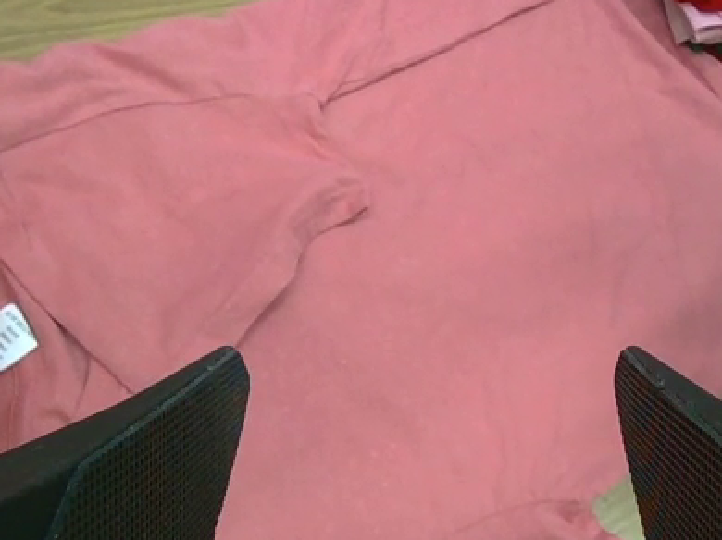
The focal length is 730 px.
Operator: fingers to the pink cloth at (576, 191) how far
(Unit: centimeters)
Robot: 40.3 cm
